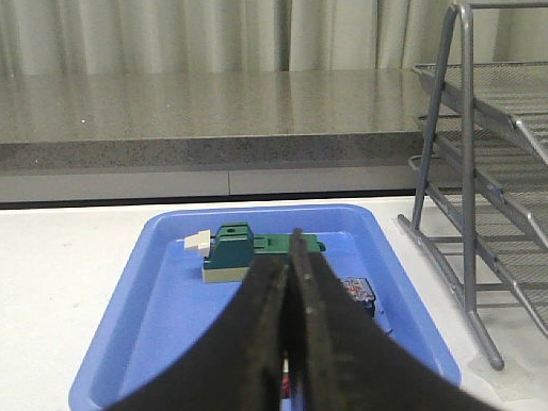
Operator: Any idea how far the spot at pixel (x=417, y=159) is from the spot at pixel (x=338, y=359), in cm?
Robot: 61.5 centimetres
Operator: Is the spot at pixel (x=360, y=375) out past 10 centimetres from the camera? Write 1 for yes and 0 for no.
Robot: 0
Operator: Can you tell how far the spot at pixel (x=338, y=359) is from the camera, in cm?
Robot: 7.4 centimetres
